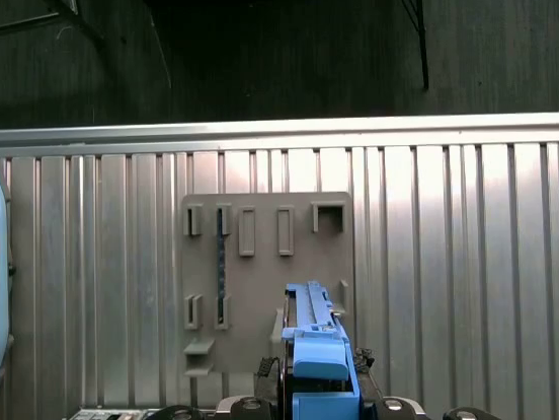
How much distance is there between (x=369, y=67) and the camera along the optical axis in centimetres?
129.2

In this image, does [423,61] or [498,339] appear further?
[423,61]

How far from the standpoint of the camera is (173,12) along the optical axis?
134.8 cm

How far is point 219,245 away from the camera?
474 mm

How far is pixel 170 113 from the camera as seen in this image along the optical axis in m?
1.336

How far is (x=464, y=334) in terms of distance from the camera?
1.576 ft

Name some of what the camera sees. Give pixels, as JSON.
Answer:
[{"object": "disk", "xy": [310, 309]}]

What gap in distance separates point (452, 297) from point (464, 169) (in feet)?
0.515

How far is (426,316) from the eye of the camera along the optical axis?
0.483m

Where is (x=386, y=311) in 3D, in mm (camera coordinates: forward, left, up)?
(486, -131, -124)

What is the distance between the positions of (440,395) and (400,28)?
3.823 ft

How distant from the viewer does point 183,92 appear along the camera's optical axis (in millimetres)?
1335

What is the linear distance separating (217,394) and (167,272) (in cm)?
16.1

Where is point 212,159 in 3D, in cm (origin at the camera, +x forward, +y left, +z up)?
(50.2, 8.4, 6.3)

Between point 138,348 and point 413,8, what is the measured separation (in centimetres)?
124.7

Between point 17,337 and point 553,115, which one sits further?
point 17,337

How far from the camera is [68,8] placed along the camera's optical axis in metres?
1.167

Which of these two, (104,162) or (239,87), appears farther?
(239,87)
